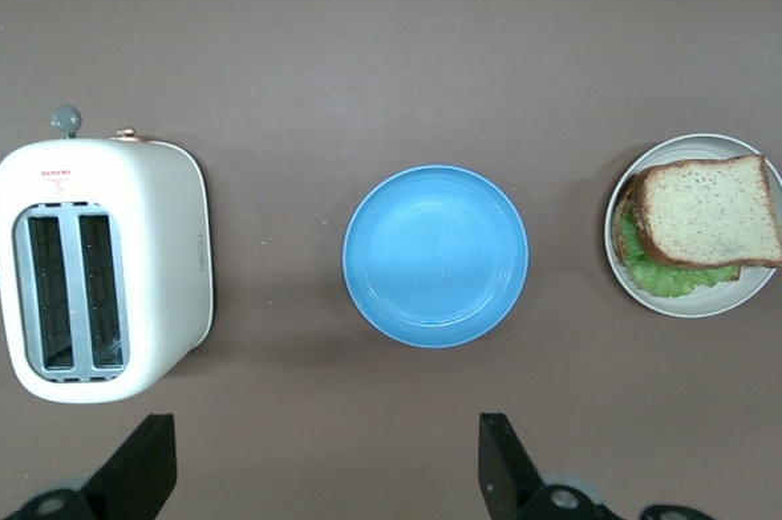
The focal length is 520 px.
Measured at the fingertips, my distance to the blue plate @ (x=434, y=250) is 0.42 m.
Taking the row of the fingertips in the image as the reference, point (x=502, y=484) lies below it.
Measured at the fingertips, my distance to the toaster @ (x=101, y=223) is 0.36 m.
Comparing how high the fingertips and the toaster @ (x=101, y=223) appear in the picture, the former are lower.
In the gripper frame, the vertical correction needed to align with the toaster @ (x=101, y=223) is 0.04 m up.
